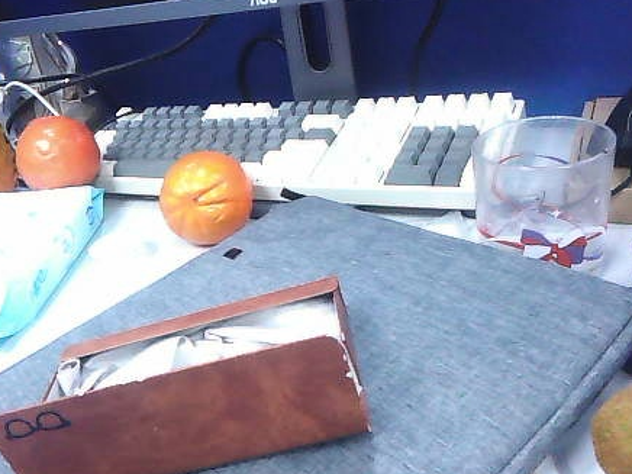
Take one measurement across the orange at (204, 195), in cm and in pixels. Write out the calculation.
True size ~ 7.5 cm
Endpoints: (167, 221), (244, 170)
Apparent size = sqrt((244 - 167)**2 + (221 - 170)**2) = 92 px
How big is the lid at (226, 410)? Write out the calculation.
True size ~ 15.9 cm
Endpoints: (8, 460), (355, 381)
Apparent size = sqrt((355 - 8)**2 + (460 - 381)**2) = 356 px
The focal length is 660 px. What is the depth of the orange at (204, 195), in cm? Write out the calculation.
Distance from the camera = focal length * true size / apparent size = 660 * 7.5 / 92 = 53.8 cm
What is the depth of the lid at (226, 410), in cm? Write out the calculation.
Distance from the camera = focal length * true size / apparent size = 660 * 15.9 / 356 = 29.5 cm
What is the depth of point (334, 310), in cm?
34.2
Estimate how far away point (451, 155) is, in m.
0.512
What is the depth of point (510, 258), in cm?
38.3
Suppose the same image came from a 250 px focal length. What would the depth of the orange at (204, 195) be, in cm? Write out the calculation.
Distance from the camera = focal length * true size / apparent size = 250 * 7.5 / 92 = 20.4 cm
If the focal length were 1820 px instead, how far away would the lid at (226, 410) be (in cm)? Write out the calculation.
Distance from the camera = focal length * true size / apparent size = 1820 * 15.9 / 356 = 81.3 cm
